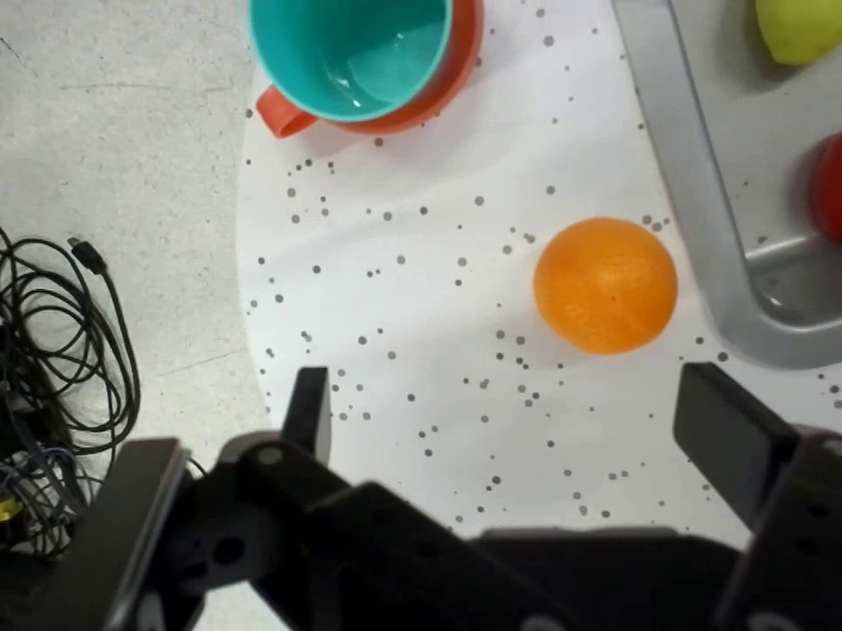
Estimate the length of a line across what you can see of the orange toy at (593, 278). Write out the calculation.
Real size ~ 4.2 cm
Edge pixels: (545, 249), (667, 322)
Size in the image = sqrt((667 - 545)**2 + (322 - 249)**2) = 142 px
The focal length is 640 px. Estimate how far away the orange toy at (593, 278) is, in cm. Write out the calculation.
Distance from the camera = focal length * real size / size in the image = 640 * 4.2 / 142 = 18.9 cm
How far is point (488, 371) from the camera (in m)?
0.241
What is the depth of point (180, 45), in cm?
80.7
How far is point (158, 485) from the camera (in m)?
0.098
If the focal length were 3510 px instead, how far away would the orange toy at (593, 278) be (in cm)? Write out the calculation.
Distance from the camera = focal length * real size / size in the image = 3510 * 4.2 / 142 = 103.8 cm
